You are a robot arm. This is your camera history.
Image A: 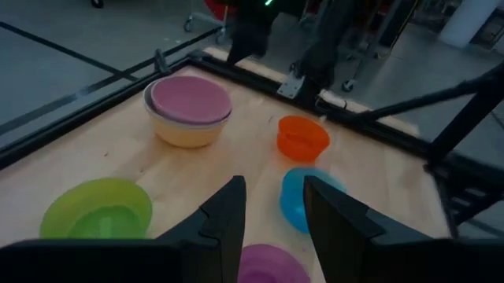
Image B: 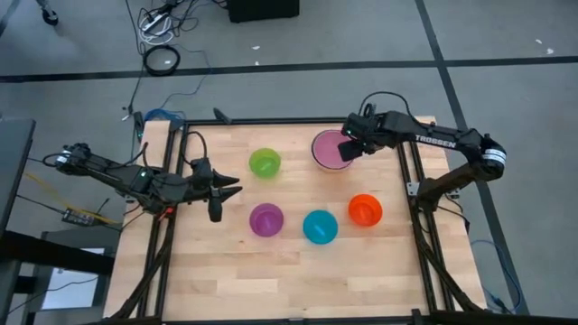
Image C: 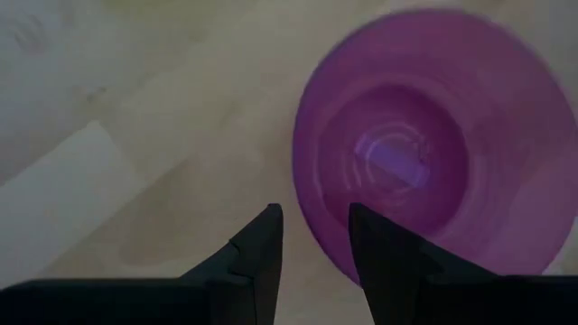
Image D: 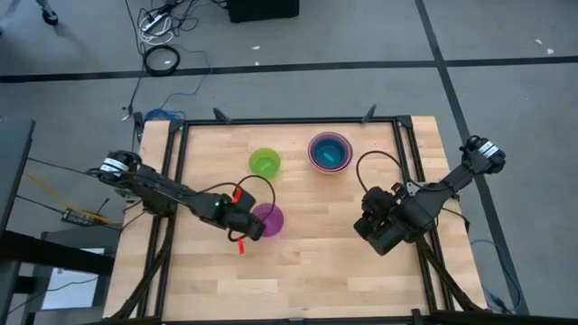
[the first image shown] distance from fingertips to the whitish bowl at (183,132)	37.0 cm
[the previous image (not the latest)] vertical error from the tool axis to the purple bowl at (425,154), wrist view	up 0.8 cm
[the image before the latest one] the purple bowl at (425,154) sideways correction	right 6.0 cm
